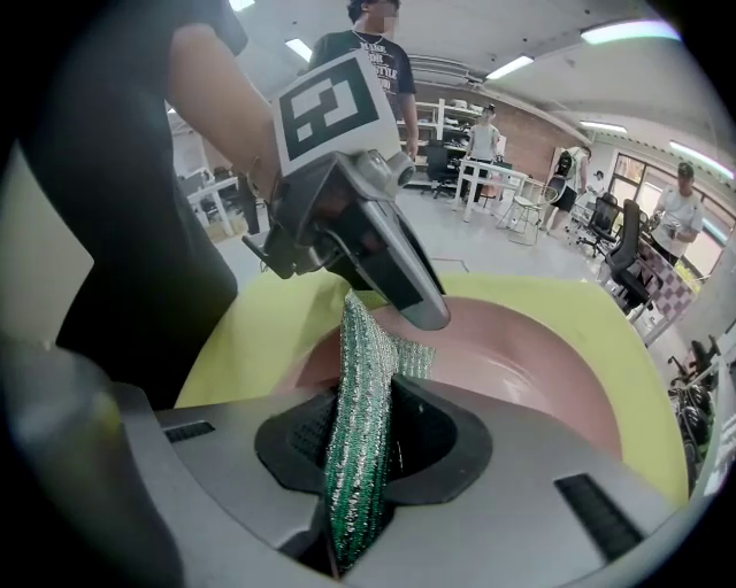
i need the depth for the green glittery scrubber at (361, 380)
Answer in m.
Somewhere near 0.078m.
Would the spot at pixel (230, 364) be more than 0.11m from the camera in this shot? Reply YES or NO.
YES.
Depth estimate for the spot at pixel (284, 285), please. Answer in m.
I'd estimate 0.205m.
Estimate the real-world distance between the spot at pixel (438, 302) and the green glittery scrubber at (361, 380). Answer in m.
My estimate is 0.073m.
